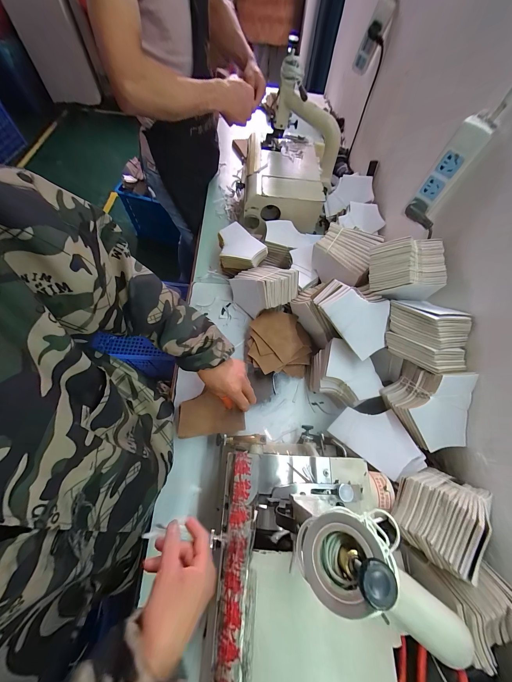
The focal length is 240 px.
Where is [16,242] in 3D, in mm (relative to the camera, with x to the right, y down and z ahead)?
(-212, -87, 213)

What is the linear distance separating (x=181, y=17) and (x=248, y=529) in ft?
3.254

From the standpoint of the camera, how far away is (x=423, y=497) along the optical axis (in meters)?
0.337

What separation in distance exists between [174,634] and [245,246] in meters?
0.664

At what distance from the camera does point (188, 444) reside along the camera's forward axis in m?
0.501

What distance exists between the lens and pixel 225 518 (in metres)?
0.363

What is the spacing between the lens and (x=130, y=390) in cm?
41.1

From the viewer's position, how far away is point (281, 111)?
27.43 inches

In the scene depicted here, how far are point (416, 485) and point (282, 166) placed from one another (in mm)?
840

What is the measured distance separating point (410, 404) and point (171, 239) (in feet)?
4.932

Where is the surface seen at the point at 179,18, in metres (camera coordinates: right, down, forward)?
(-0.165, -0.696, 0.521)

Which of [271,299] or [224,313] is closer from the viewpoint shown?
[271,299]

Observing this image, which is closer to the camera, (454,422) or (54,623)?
(54,623)

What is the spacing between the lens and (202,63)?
1.988ft

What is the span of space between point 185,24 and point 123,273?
24.75 inches

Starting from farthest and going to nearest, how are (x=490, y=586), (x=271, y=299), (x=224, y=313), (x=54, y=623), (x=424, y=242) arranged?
(x=224, y=313)
(x=271, y=299)
(x=424, y=242)
(x=490, y=586)
(x=54, y=623)

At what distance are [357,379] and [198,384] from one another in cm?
35.4

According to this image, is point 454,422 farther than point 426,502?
Yes

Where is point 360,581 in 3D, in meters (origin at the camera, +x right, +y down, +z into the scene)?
(0.063, 0.144, 0.144)

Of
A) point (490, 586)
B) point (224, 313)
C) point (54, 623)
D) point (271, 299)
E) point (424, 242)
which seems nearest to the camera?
point (54, 623)

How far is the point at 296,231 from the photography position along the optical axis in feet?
2.247

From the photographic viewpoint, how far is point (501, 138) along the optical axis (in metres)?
0.378

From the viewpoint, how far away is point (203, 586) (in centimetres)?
27.3
